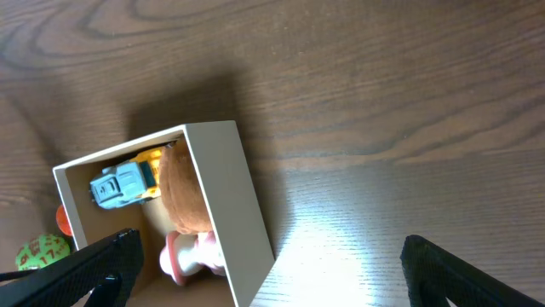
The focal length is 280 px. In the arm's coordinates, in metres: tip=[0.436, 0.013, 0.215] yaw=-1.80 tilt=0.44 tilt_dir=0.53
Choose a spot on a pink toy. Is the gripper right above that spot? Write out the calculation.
Pink toy: pixel (192, 251)
Spot straight below the gripper: (333, 161)
Gap right in the picture ≈ -0.160 m
Gap up in the picture ≈ -0.112 m
Picture right, in the arm's axes = (cos(yaw), sin(yaw)) = (cos(-1.80), sin(-1.80)) = (-0.227, -0.974)
Picture up, in the arm's axes = (-sin(yaw), cos(yaw)) = (0.974, -0.227)
Move = gap right · picture right + gap up · picture up = -0.160 · (-0.227, -0.974) + (-0.112) · (0.974, -0.227) = (-0.073, 0.181) m
Target = tip + move = (0.436, 0.013) + (-0.073, 0.181) = (0.363, 0.194) m
Length of the move = √((-0.073)² + 0.181²) = 0.195 m
Lined up (within 0.02 m)? 0.195 ≥ 0.02, so no
